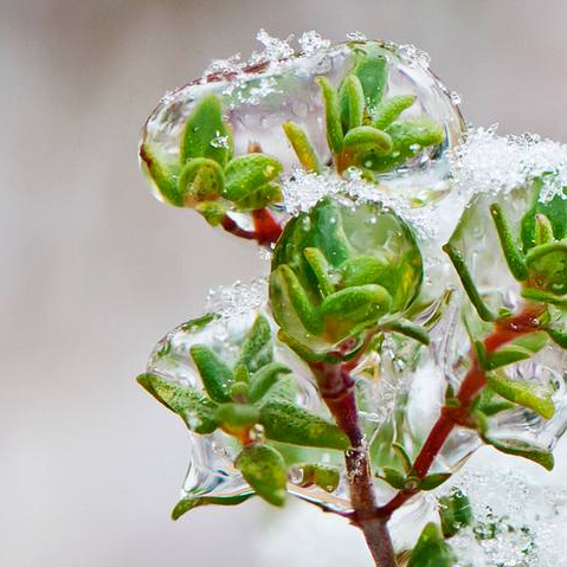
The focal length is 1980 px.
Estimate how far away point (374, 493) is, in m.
0.09
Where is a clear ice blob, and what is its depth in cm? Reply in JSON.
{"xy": [529, 292], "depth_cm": 8.1}
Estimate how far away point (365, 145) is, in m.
0.08
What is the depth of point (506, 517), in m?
0.09
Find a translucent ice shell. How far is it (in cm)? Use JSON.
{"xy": [303, 127], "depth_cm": 8.4}
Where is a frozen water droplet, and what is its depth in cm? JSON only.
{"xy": [303, 105], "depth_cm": 8.4}
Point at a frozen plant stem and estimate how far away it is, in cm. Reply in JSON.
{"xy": [358, 468], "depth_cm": 8.5}
